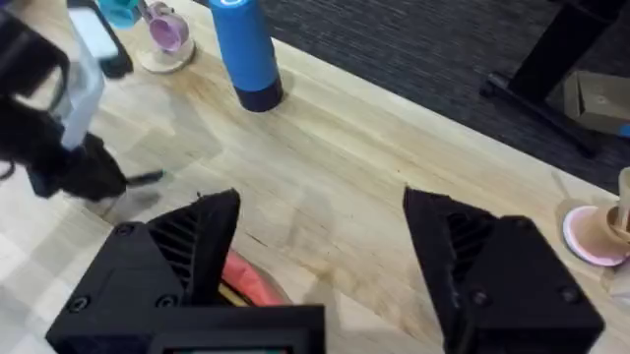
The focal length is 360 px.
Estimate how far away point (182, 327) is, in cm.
9.8
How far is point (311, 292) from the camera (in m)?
0.471
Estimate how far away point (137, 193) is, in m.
0.537
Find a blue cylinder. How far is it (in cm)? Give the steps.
Position in the image: (248, 54)
Endpoints: (222, 59), (272, 46)
Apparent span = √((272 − 222)² + (59 − 46)²) = 52 px
True span ≈ 7.0 cm
Depth = focal length × true span ÷ apparent span = 360 × 7.0 ÷ 52 = 48.5 cm
